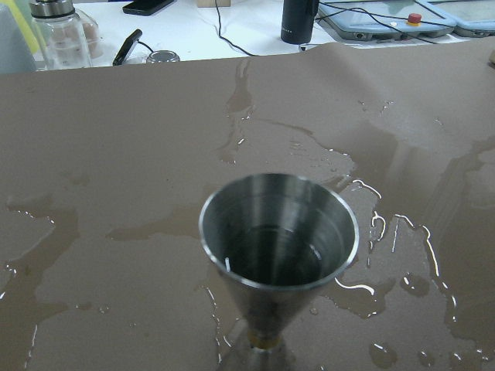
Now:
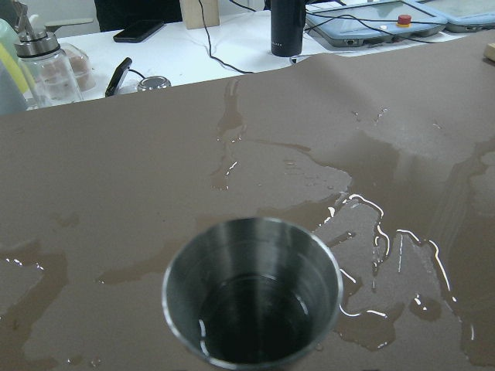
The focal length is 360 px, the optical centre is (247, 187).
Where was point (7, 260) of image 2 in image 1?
[19, 211]
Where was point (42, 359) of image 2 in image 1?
[53, 302]
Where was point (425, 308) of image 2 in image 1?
[414, 285]
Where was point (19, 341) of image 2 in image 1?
[31, 285]
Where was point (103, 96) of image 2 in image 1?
[111, 65]
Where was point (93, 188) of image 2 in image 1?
[103, 151]
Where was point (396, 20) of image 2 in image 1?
[406, 18]
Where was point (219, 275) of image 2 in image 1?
[242, 223]
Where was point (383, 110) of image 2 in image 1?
[388, 103]
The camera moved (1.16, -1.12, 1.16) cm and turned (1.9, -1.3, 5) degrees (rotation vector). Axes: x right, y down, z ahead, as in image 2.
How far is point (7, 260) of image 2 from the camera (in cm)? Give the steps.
Match in image 1: (19, 211)
Lens distortion: small
With the camera's turn undone = (19, 211) rotated by (-1.9, 1.3, -5) degrees = (33, 242)
Parallax in x = 33 − 7 = 26 px
Pixels from centre = 33 − 247 = -214 px
Depth = (focal length × move right − pixels from centre × move ahead) ÷ parallax = (360 × 1.16 − (-214) × 1.16) ÷ 26 = (417.6 − (-248.24)) ÷ 26 = 665.84 ÷ 26 = 25.6 cm
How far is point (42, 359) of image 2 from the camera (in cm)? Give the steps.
Match in image 1: (53, 302)
Lens distortion: small
With the camera's turn undone = (53, 302) rotated by (-1.9, 1.3, -5) degrees = (72, 330)
Parallax in x = 72 − 42 = 30 px
Pixels from centre = 72 − 247 = -175 px
Depth = (focal length × move right − pixels from centre × move ahead) ÷ parallax = (360 × 1.16 − (-175) × 1.16) ÷ 30 = (417.6 − (-203)) ÷ 30 = 620.6 ÷ 30 = 20.7 cm
